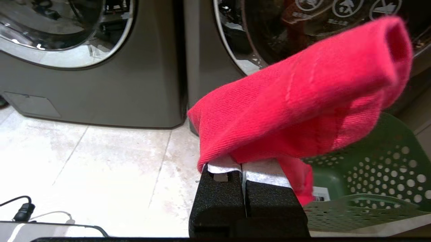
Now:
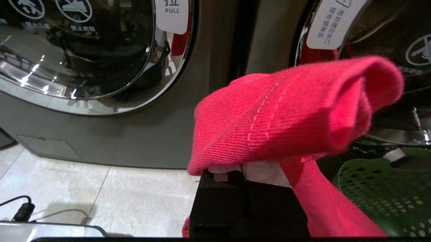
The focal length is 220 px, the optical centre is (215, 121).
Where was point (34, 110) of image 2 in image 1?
[15, 64]
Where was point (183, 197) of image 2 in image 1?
[150, 151]
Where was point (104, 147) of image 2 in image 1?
[79, 104]
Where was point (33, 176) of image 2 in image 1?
[20, 132]
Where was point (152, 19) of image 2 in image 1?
out of view
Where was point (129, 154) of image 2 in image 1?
[102, 111]
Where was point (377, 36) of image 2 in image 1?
out of view
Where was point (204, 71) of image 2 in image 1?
[149, 23]
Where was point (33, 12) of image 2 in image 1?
out of view
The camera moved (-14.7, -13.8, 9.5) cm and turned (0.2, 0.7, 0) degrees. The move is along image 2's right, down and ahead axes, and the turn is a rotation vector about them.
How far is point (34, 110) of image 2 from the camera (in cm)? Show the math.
Match in image 1: (15, 64)
Lens distortion: small
Corrected for the turn = (15, 64) rotated by (-0.2, -0.7, 0) degrees = (10, 64)
Shift in y = 64 - 110 = -46 px
Pixels from centre = 64 - 121 = -57 px
Depth = (focal length · move down - pixels from centre · move ahead) / shift = (220 · (-13.8) - (-57) · 9.5) / (-46) = (-3036 - (-541.5)) / (-46) = -2494.5 / (-46) = 54.2 cm
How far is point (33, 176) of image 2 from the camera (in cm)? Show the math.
Match in image 1: (20, 132)
Lens distortion: small
Corrected for the turn = (20, 132) rotated by (-0.2, -0.7, 0) degrees = (15, 133)
Shift in y = 133 - 176 = -43 px
Pixels from centre = 133 - 121 = 12 px
Depth = (focal length · move down - pixels from centre · move ahead) / shift = (220 · (-13.8) - 12 · 9.5) / (-43) = (-3036 - 114) / (-43) = -3150 / (-43) = 73.3 cm
